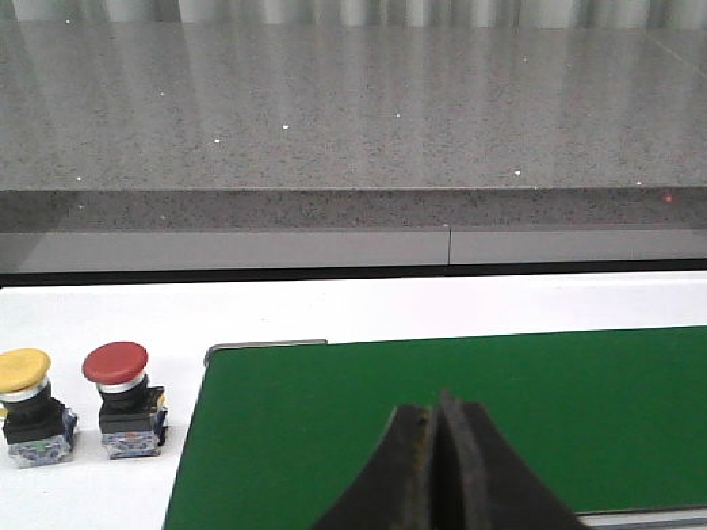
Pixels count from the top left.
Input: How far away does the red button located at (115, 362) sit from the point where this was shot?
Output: 42.1 centimeters
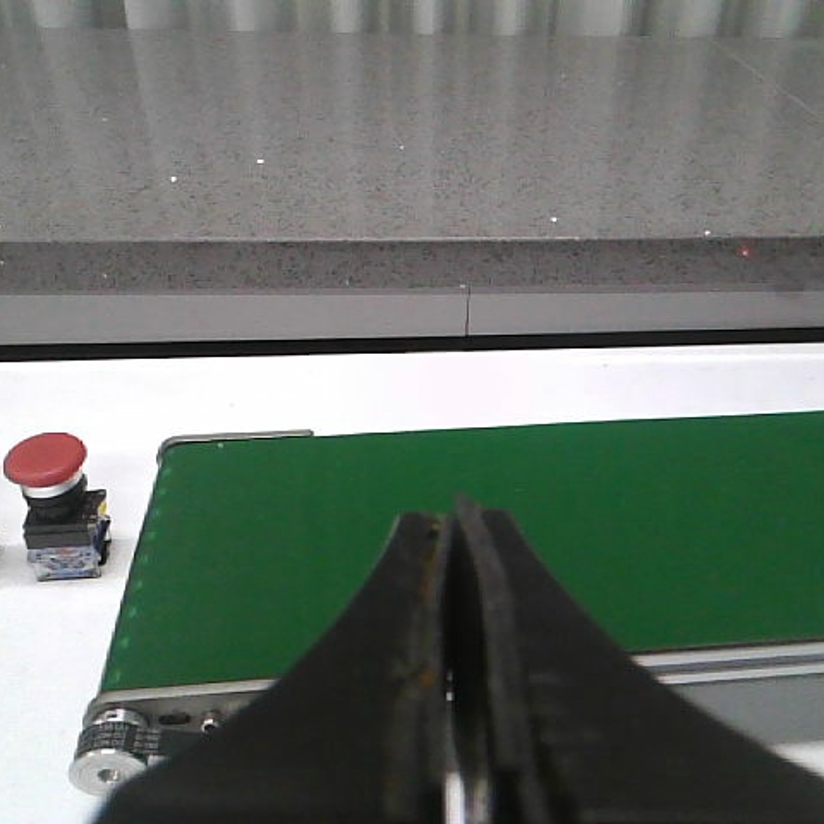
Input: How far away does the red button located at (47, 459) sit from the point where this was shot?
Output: 42.4 centimeters
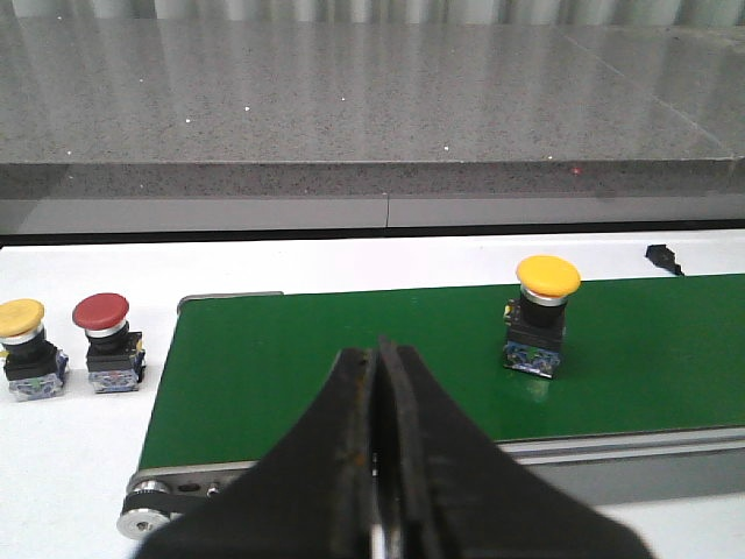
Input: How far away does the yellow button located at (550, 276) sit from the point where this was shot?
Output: 35.0 centimeters
